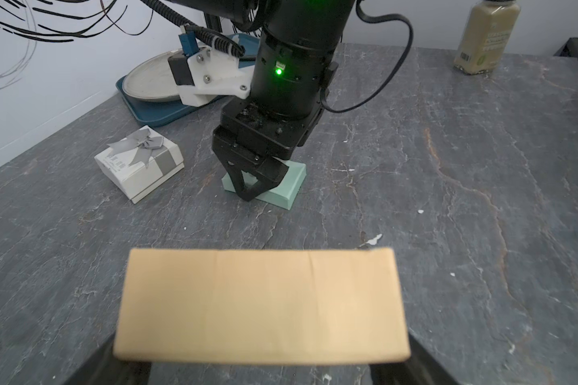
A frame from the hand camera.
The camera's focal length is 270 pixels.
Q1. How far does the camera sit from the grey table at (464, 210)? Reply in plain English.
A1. Along the camera's viewing axis, the grey table is 9.9 inches out.

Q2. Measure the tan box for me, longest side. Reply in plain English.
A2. Along its longest axis, the tan box measures 3.0 inches.

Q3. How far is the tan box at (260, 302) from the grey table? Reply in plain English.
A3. The vector from the tan box to the grey table has a length of 10.2 inches.

